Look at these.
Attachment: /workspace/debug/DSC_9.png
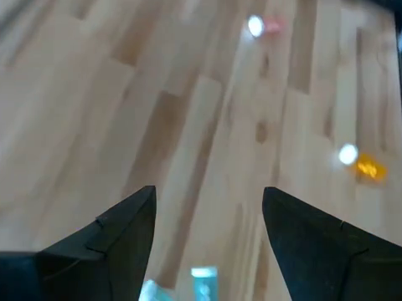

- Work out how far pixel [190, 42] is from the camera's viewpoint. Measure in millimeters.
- approximately 413 mm
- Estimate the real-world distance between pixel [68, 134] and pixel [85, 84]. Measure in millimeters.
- approximately 71 mm
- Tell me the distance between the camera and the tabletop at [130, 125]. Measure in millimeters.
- approximately 338 mm
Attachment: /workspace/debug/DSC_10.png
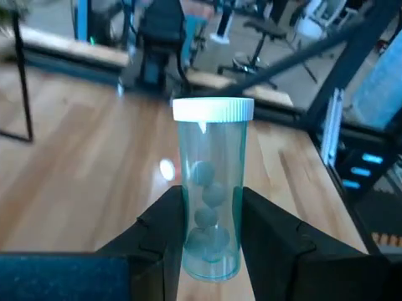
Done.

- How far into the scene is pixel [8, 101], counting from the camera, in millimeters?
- approximately 435 mm
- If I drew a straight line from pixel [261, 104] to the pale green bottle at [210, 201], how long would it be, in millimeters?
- approximately 571 mm
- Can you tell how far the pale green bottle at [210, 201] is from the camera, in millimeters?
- approximately 91 mm
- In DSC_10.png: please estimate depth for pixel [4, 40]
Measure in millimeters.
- approximately 278 mm
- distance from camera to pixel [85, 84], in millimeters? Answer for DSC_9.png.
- approximately 340 mm
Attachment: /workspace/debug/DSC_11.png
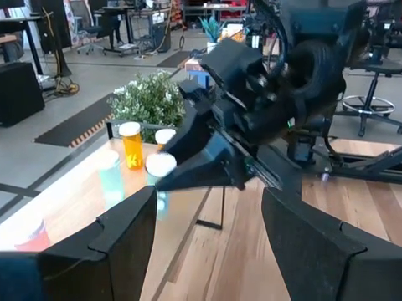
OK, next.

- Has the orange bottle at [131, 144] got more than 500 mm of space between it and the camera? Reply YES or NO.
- NO
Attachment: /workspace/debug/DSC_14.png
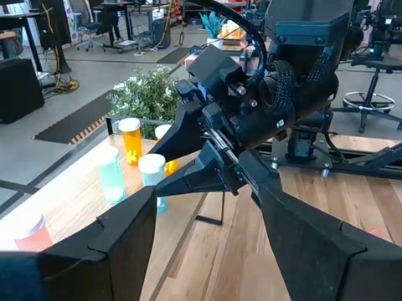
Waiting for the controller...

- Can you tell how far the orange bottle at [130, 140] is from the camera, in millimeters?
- approximately 356 mm
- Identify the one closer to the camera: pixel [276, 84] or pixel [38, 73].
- pixel [276, 84]
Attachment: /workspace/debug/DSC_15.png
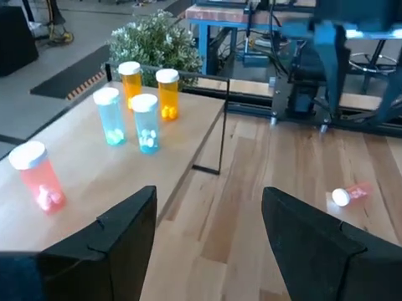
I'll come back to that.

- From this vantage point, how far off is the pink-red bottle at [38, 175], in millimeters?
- approximately 213 mm
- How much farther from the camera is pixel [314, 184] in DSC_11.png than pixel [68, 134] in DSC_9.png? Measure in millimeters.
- 273 mm
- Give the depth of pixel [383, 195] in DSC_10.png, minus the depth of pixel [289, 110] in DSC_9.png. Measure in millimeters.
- 1594 mm
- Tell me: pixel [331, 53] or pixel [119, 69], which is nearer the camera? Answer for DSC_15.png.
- pixel [331, 53]
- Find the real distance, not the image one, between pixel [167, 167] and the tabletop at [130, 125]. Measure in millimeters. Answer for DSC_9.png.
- approximately 70 mm
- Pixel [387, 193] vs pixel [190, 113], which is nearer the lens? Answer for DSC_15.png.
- pixel [190, 113]
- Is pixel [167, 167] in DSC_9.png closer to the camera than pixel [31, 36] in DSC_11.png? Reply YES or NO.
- YES
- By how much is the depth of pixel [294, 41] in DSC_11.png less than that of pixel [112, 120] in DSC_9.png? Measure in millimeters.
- 100 mm
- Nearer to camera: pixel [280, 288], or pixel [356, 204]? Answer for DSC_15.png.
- pixel [280, 288]
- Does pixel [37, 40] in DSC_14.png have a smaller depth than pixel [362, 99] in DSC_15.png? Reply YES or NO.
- NO
